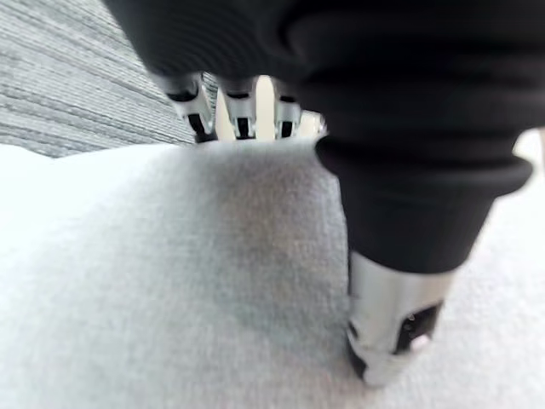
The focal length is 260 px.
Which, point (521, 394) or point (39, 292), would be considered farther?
point (39, 292)

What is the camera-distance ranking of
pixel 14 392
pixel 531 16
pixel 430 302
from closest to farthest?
1. pixel 531 16
2. pixel 430 302
3. pixel 14 392

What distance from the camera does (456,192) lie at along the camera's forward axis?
1.86 inches

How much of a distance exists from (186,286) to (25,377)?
65 millimetres

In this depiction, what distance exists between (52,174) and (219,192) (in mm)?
94

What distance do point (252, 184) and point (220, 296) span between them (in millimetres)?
49

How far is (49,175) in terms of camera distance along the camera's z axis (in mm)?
135

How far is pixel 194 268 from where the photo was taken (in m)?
0.104

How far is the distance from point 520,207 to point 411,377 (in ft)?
0.250

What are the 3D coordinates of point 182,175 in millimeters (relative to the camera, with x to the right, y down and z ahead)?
(-46, -17, 124)

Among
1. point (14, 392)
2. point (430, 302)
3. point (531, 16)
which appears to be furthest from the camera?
point (14, 392)

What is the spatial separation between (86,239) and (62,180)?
0.136 ft

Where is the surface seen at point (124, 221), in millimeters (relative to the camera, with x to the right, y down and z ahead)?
(-69, 4, 116)

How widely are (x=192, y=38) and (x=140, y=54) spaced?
0.072 feet

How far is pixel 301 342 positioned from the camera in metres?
0.090

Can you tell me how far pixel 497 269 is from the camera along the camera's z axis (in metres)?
0.095

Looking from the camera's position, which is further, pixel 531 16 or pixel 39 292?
pixel 39 292

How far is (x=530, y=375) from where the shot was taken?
81 millimetres

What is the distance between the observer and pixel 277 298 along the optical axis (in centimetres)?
9.6

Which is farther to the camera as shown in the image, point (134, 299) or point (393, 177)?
point (134, 299)

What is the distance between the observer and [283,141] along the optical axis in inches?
4.92

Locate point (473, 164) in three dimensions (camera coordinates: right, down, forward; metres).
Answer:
(0.035, -0.008, 0.046)

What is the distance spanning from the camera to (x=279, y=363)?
88 millimetres
